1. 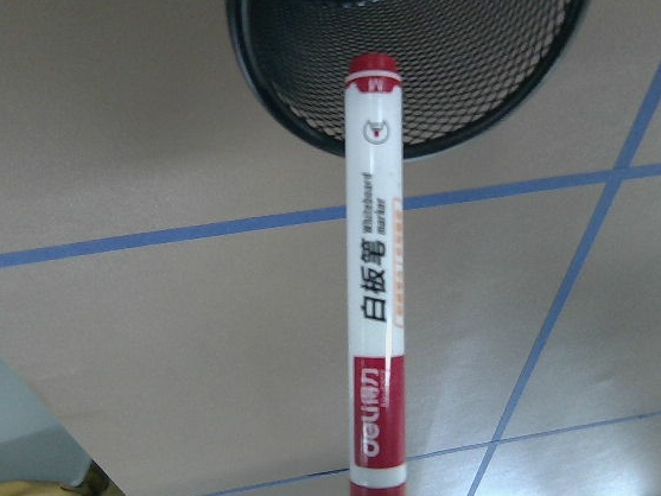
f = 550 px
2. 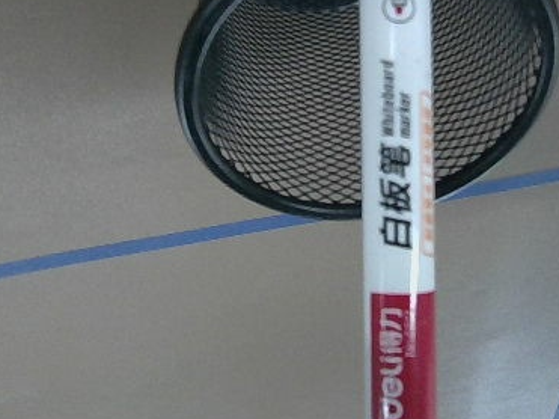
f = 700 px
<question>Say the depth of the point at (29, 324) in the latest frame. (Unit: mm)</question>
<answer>419 millimetres</answer>
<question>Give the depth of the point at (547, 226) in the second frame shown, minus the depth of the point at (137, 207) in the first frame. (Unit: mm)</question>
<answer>79 millimetres</answer>
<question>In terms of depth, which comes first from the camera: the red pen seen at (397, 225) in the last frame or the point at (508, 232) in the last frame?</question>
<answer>the red pen seen at (397, 225) in the last frame</answer>
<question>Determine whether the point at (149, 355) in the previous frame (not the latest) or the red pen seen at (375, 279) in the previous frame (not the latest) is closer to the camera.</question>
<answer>the red pen seen at (375, 279) in the previous frame (not the latest)</answer>
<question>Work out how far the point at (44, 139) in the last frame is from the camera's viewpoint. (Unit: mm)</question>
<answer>312 millimetres</answer>
